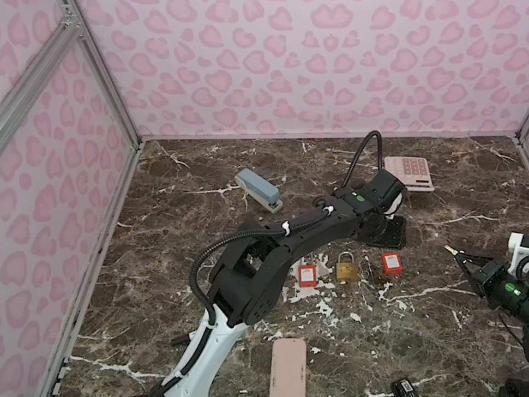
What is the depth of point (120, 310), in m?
0.897
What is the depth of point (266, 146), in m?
1.217
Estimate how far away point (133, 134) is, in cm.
123.4
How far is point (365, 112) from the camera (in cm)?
120.8
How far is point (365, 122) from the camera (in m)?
1.234
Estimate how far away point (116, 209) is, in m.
1.116
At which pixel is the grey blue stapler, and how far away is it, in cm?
(263, 192), 103.3 cm
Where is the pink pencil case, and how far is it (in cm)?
(288, 361), 80.4 cm
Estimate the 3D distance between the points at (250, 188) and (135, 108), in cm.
43.7
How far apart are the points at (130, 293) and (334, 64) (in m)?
0.749
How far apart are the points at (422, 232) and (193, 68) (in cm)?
73.1
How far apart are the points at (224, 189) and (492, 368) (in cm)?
74.7
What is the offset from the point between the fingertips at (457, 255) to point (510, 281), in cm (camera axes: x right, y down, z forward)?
5.3, 2.4, -10.4
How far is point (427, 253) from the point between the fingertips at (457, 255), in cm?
17.5
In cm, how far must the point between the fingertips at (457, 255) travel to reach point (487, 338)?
20.5
